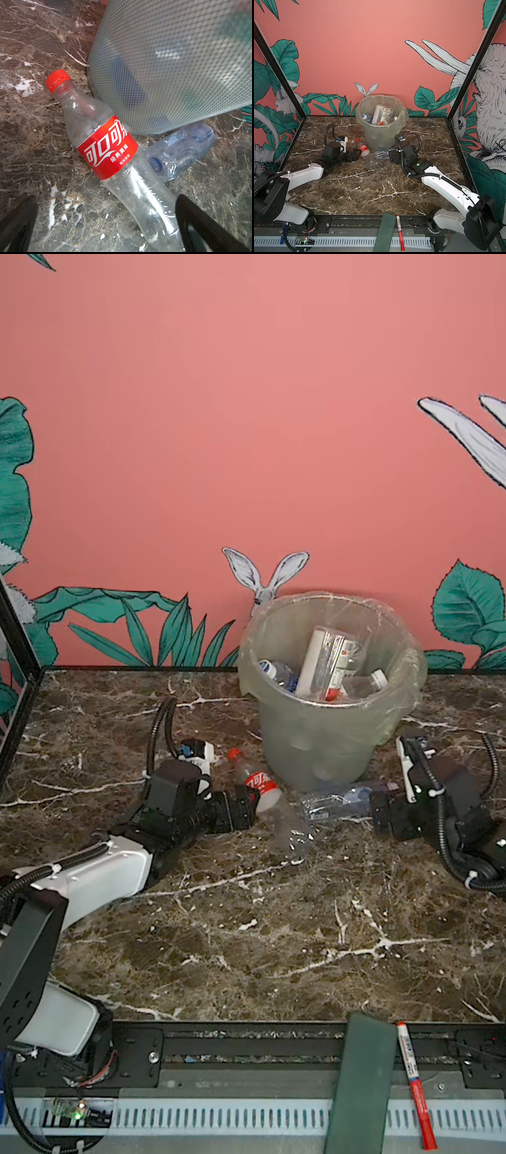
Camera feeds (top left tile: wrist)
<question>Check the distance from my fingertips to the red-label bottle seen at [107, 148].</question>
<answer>Around 6.0 centimeters, I'd say.</answer>
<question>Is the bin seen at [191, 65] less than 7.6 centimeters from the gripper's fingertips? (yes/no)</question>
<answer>No</answer>
